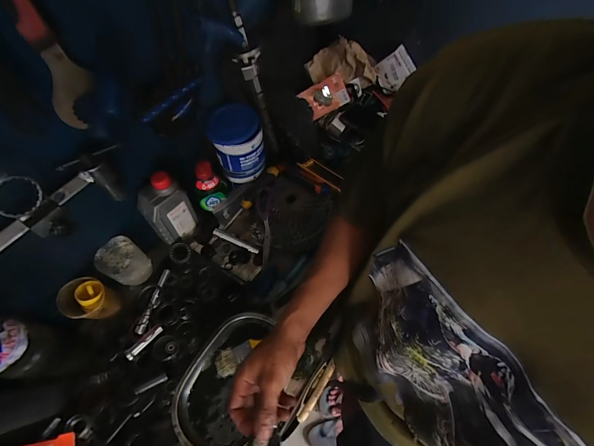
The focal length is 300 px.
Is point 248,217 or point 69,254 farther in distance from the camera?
point 248,217

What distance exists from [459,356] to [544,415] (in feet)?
0.213

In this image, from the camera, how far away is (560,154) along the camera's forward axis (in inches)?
6.48

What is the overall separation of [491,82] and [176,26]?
419 millimetres

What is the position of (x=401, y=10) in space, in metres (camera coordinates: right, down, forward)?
(0.279, -0.568, 0.816)

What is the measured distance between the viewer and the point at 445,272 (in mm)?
226

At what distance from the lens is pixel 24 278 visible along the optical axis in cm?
42.9

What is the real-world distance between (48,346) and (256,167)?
46.1cm

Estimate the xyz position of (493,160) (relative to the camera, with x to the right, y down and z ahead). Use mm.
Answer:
(124, -39, 191)

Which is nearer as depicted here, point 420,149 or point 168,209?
point 420,149

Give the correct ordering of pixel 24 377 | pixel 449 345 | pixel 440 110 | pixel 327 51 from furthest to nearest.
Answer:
pixel 327 51, pixel 24 377, pixel 449 345, pixel 440 110

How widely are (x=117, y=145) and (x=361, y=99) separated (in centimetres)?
59.2

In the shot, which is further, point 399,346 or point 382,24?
point 382,24

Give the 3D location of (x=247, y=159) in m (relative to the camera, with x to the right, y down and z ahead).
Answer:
(-0.099, -0.126, 0.590)

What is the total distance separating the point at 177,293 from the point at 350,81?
0.647 meters

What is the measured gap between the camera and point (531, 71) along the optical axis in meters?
0.184

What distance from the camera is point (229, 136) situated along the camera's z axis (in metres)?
0.551

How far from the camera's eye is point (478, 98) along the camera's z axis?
203 mm

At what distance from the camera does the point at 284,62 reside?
69.7cm

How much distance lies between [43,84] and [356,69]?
0.633 meters

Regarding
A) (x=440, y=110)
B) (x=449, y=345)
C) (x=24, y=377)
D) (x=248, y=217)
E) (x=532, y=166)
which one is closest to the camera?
(x=532, y=166)

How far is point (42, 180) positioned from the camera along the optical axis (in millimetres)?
391

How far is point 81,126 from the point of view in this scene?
401 mm
